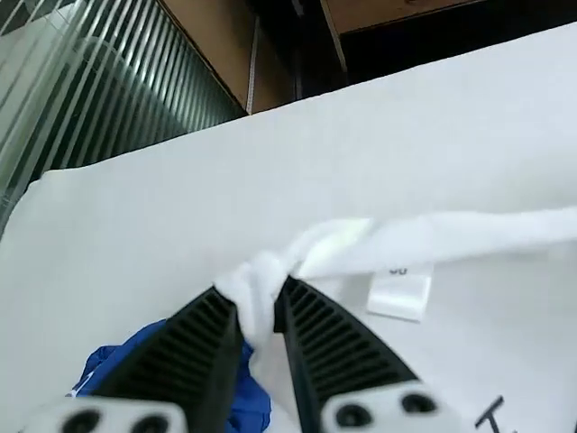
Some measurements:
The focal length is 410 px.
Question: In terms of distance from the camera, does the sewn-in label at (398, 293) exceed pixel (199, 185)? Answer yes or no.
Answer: no

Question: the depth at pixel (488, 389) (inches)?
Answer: Depth: 9.6 in.

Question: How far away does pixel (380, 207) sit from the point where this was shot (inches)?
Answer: It's roughly 13.2 in from the lens.

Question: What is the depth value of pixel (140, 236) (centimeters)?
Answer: 41.8 cm.

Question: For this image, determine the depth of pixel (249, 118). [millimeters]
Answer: I'd say 451 mm.

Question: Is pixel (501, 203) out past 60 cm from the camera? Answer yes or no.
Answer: no

